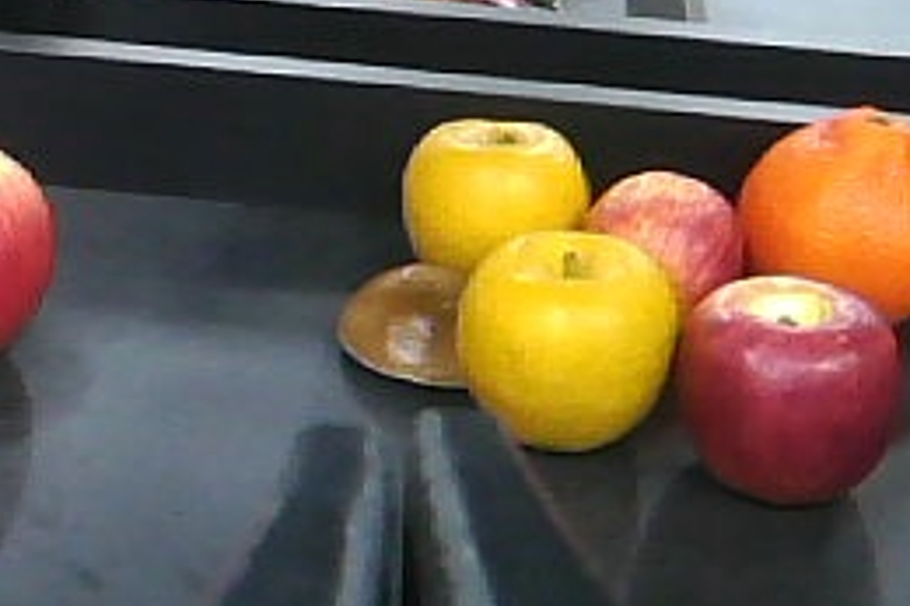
If the camera had to dodge the dark apple, which way should it dodge, left or right?
Answer: left
Would shoving the dark apple leftward bring it closer to the middle of the picture?
Answer: yes
